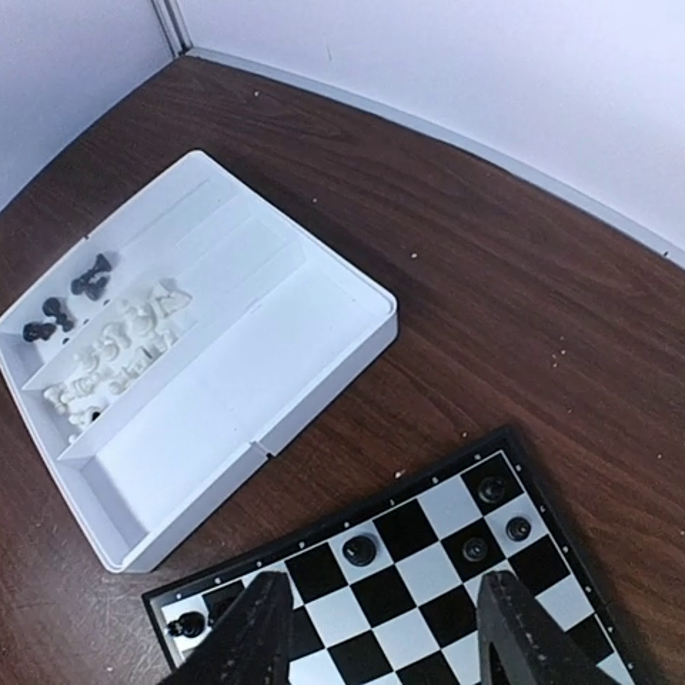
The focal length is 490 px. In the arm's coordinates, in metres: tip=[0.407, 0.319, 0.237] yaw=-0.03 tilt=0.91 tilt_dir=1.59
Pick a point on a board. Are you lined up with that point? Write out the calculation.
Board: pixel (387, 621)
Spot straight below the gripper: (408, 585)
Offset right in the image: about -0.013 m
Offset up in the image: about -0.022 m
Image right, in the arm's axes = (cos(yaw), sin(yaw)) = (cos(-0.03), sin(-0.03)) = (1.000, -0.030)
Image up, in the arm's axes = (-sin(yaw), cos(yaw)) = (0.030, 1.000)
Move = offset right * image right + offset up * image up = -0.013 * (1.000, -0.030) + (-0.022) * (0.030, 1.000) = (-0.014, -0.022) m
Goal = tip + move = (0.407, 0.319) + (-0.014, -0.022) = (0.393, 0.297) m
Distance to move = sqrt((-0.014)^2 + (-0.022)^2) = 0.026 m
Lined up (within 0.02 m)? 0.026 >= 0.02, so no
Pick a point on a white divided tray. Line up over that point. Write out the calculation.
White divided tray: pixel (281, 321)
Spot straight below the gripper: (408, 585)
Offset right in the image: about -0.092 m
Offset up in the image: about 0.196 m
Image right, in the arm's axes = (cos(yaw), sin(yaw)) = (cos(-0.03), sin(-0.03)) = (1.000, -0.030)
Image up, in the arm's axes = (-sin(yaw), cos(yaw)) = (0.030, 1.000)
Move = offset right * image right + offset up * image up = -0.092 * (1.000, -0.030) + 0.196 * (0.030, 1.000) = (-0.086, 0.199) m
Goal = tip + move = (0.407, 0.319) + (-0.086, 0.199) = (0.321, 0.518) m
Distance to move = sqrt((-0.086)^2 + 0.199^2) = 0.217 m
Lined up to begin with (within 0.02 m)? 0.217 >= 0.02, so no
